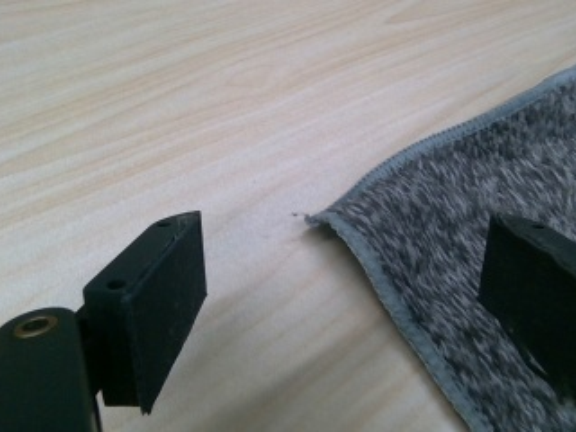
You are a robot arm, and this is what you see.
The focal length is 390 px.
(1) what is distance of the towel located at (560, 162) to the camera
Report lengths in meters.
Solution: 0.15 m
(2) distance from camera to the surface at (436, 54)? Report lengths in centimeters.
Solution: 18 cm
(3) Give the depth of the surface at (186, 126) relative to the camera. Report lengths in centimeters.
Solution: 15 cm
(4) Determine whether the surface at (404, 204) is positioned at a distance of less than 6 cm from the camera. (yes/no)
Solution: no
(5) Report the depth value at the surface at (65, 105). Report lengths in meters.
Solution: 0.15 m
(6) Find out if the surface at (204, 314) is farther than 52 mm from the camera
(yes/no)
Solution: yes
